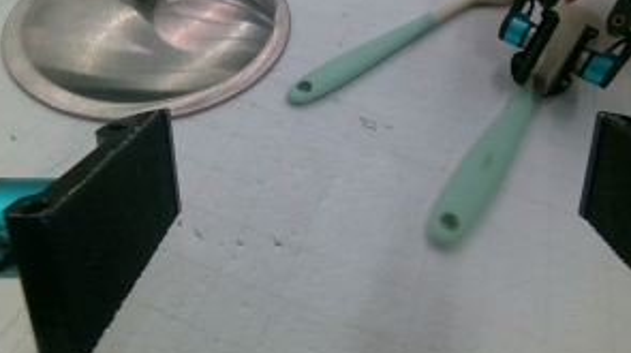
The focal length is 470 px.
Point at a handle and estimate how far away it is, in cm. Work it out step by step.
Pixel: (475, 178)
Edges: (467, 155), (503, 177)
Size in pixels = sqrt((503 - 467)^2 + (177 - 155)^2) = 42 px
Actual size ≈ 1.9 cm
Distance from the camera = focal length * actual size / size in pixels = 470 * 1.9 / 42 = 21.3 cm
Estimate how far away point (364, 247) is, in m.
0.18
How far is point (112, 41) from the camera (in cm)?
23.8
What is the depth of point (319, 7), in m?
0.28
